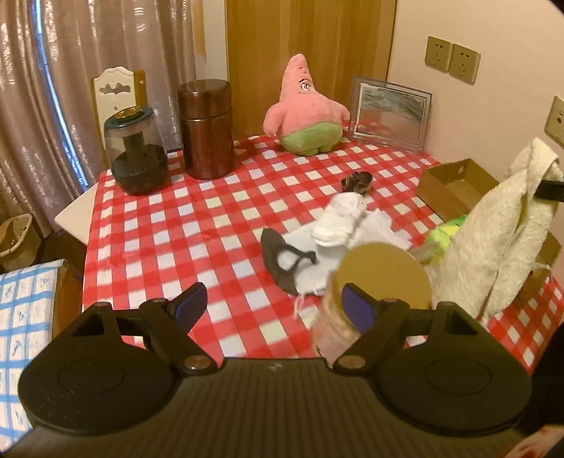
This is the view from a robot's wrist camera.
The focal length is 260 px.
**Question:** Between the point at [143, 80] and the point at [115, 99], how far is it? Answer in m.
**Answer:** 0.183

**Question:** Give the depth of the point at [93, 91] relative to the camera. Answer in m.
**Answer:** 0.875

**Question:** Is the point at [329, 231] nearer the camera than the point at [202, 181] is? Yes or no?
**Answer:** yes

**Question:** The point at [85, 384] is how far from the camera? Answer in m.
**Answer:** 0.043

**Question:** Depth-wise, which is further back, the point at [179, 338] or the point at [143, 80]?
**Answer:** point at [143, 80]

